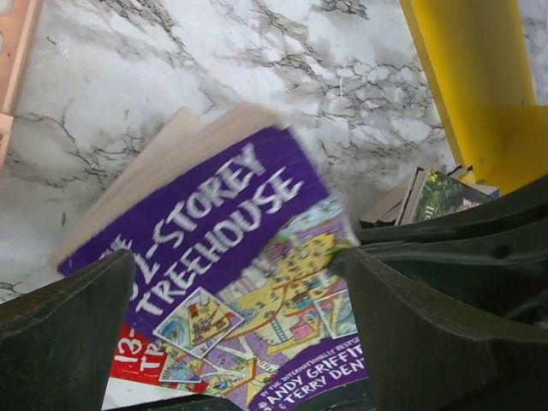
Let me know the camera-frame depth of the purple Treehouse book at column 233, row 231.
Approximately 0.188 m
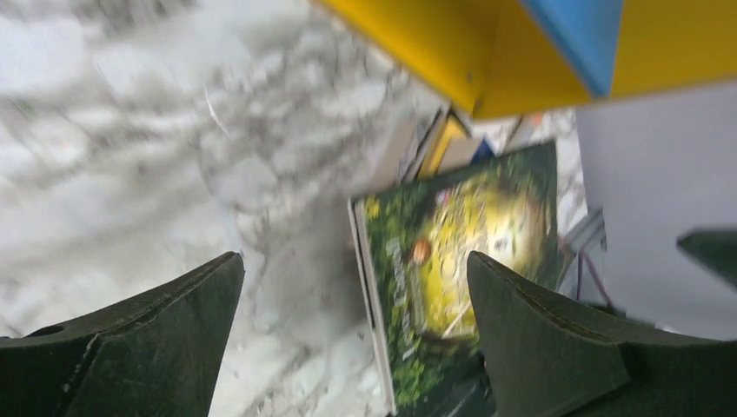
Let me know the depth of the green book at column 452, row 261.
Approximately 0.267 m
